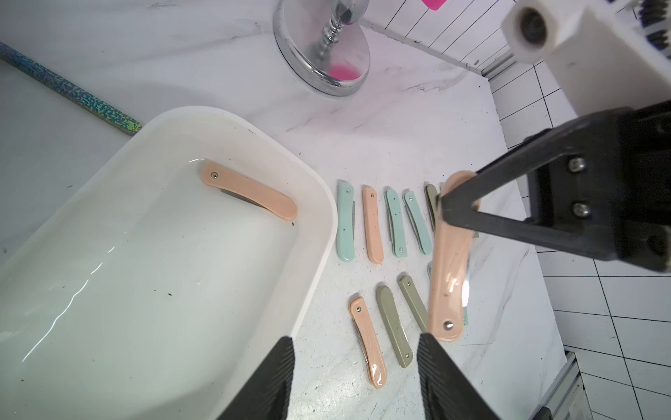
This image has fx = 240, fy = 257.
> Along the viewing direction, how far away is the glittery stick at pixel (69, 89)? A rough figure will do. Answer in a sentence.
I'd say 19 centimeters.
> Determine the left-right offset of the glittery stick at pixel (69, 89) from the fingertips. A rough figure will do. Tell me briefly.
About 22 centimeters to the left, I think.
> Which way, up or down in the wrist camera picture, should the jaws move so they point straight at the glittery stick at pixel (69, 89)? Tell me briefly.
Up, in its own frame.
